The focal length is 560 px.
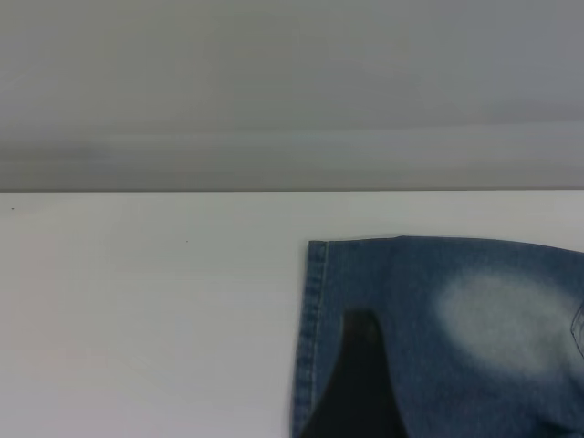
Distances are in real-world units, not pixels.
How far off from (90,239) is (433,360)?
33.0 cm

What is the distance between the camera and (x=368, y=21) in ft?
1.472

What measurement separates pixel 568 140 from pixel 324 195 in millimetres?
270

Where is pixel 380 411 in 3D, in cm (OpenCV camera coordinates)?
(1.2, 2.8, 8.5)

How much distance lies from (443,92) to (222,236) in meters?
0.250

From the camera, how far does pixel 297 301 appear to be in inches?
19.97

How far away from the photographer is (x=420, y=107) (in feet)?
1.779

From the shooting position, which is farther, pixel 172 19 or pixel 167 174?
pixel 167 174

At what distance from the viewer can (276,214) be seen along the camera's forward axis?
55.7cm

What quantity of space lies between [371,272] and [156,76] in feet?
0.850

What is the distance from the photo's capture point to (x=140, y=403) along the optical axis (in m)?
0.451

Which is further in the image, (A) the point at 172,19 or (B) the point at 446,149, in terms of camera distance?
(B) the point at 446,149

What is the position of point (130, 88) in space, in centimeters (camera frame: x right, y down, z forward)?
(-14.8, -12.1, 49.6)

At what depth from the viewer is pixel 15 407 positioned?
44.3 cm

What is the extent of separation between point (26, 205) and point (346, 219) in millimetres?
309

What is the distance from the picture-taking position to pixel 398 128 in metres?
0.568

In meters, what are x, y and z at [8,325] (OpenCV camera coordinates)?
(-0.245, 0.084, 0.477)

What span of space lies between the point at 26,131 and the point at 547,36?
0.482 meters

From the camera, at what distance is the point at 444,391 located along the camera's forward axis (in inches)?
18.22

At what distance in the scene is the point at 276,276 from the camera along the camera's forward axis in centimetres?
51.9
